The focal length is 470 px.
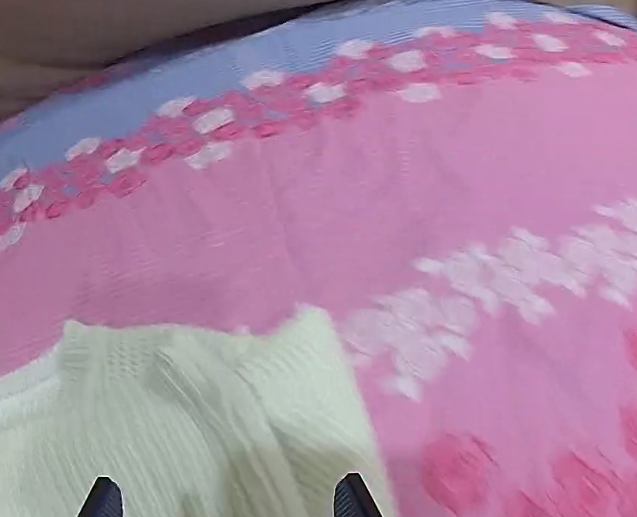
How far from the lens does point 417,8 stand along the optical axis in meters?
0.519

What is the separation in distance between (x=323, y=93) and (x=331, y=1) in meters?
0.235

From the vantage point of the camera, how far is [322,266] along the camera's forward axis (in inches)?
10.93

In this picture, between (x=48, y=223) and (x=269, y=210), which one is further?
(x=48, y=223)

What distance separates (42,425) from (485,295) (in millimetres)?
253

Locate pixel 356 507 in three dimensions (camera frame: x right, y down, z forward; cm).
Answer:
(1.0, 5.6, 9.9)

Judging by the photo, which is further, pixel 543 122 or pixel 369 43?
pixel 369 43

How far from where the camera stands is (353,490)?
4.09 inches

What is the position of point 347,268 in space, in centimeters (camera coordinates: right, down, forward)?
(1.7, 0.5, 27.4)

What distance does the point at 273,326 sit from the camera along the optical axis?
0.253 metres

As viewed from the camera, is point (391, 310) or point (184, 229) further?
point (184, 229)

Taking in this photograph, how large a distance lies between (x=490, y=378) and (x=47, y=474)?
0.747 feet

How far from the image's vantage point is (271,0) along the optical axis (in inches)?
20.71

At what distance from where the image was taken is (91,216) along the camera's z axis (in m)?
0.353

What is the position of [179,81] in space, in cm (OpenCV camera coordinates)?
(-14.2, -20.3, 48.9)

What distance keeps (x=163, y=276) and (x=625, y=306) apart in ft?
0.931

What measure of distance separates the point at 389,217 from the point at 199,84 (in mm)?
287

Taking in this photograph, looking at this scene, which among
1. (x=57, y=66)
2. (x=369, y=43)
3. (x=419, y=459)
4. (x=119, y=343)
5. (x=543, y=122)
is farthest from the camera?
(x=57, y=66)

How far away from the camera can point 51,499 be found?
0.181 metres

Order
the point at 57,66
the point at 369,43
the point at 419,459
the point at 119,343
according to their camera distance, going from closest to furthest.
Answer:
1. the point at 419,459
2. the point at 119,343
3. the point at 369,43
4. the point at 57,66

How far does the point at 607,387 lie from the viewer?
8.08 inches

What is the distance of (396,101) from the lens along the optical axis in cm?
39.1

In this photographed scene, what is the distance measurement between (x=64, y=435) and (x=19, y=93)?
56.8 centimetres
